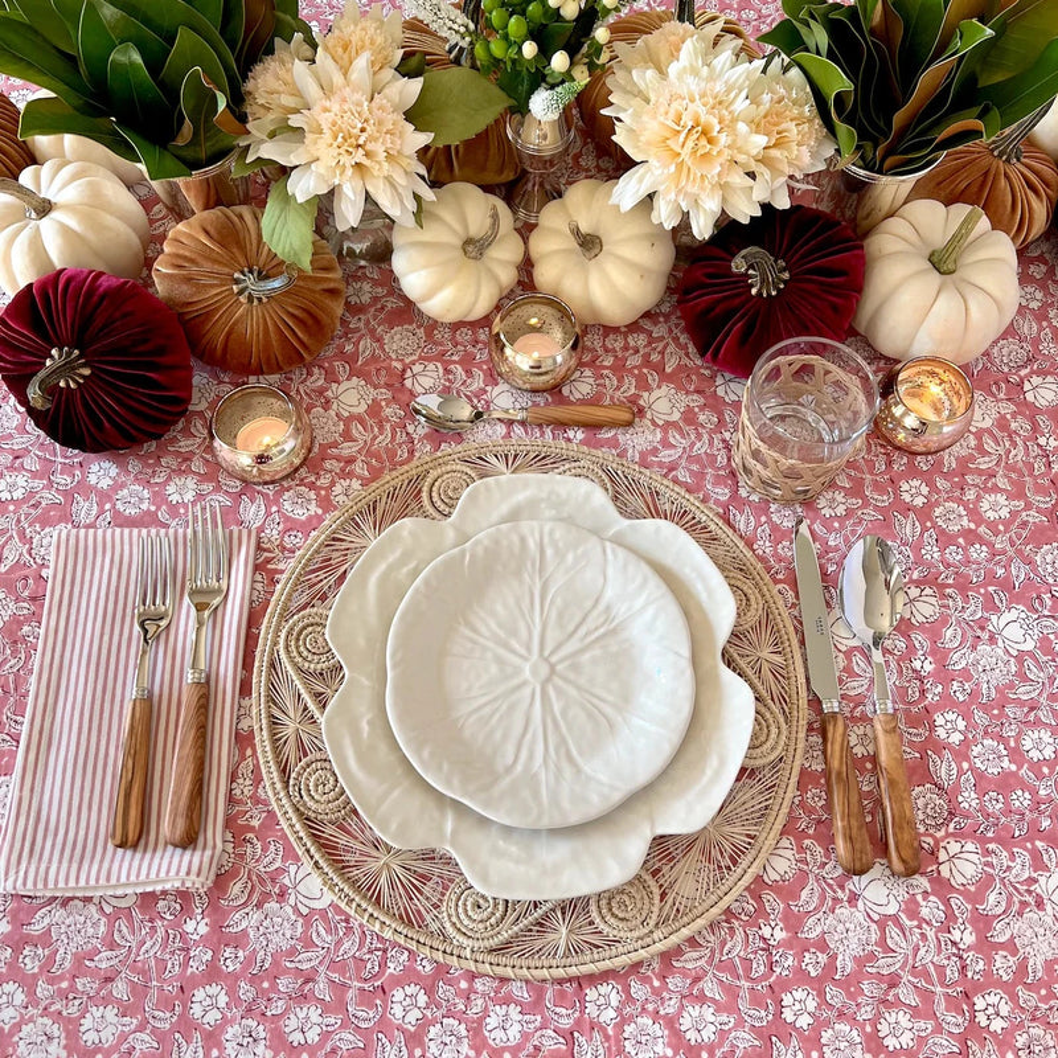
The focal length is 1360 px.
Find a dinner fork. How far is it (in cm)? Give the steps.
Position in the image: (197, 673)
Endpoints: (181, 845), (210, 504)
Apparent size = √((210 − 181)² + (845 − 504)²) = 342 px
Real size ≈ 22.5 cm
Depth = focal length × real size ÷ apparent size = 1360 × 22.5 ÷ 342 = 89.5 cm
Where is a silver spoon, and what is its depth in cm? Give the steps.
Position in the image: (872, 628)
Endpoints: (866, 536), (903, 874)
Apparent size = √((903 − 866)² + (874 − 536)²) = 340 px
Real size ≈ 23.5 cm
Depth = focal length × real size ÷ apparent size = 1360 × 23.5 ÷ 340 = 94.0 cm
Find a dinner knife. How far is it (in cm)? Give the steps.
Position in the image: (831, 712)
Endpoints: (799, 519), (857, 873)
Apparent size = √((857 − 799)² + (873 − 519)²) = 359 px
Real size ≈ 23.8 cm
Depth = focal length × real size ÷ apparent size = 1360 × 23.8 ÷ 359 = 90.2 cm
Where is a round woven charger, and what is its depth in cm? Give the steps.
Position in the image: (433, 874)
Endpoints: (258, 652), (778, 835)
Apparent size = √((778 − 258)² + (835 − 652)²) = 551 px
Real size ≈ 35.6 cm
Depth = focal length × real size ÷ apparent size = 1360 × 35.6 ÷ 551 = 87.9 cm
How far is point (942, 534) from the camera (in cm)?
99.2
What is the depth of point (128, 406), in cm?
94.8
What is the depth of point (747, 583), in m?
0.95
